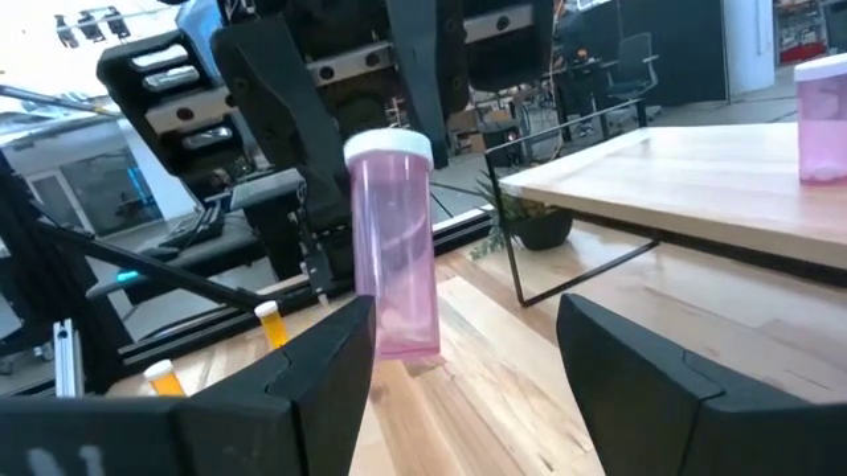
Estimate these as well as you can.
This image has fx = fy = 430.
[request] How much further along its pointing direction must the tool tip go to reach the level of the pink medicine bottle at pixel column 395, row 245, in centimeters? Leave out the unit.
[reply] 1.2
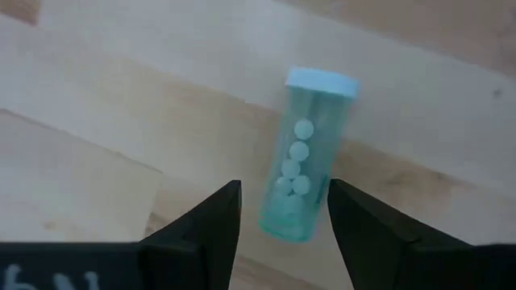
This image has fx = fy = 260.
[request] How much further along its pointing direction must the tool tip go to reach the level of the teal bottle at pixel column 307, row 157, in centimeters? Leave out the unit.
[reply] 0.7
